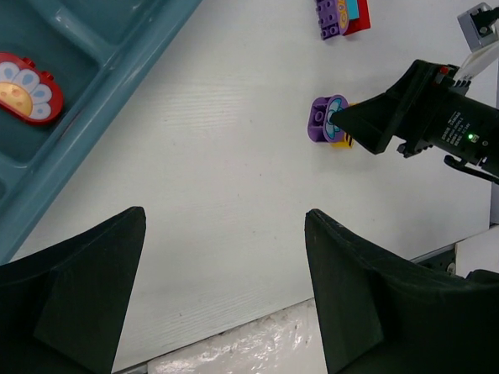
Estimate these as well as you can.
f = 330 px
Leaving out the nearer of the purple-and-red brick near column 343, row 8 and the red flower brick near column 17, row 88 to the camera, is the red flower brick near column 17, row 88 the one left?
no
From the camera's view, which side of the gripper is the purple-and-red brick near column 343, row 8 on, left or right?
right
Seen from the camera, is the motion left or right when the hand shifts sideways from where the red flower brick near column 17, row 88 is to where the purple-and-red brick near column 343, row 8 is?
right
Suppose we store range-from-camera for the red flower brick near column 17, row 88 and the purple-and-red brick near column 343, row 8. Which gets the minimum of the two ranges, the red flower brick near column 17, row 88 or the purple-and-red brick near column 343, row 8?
the red flower brick
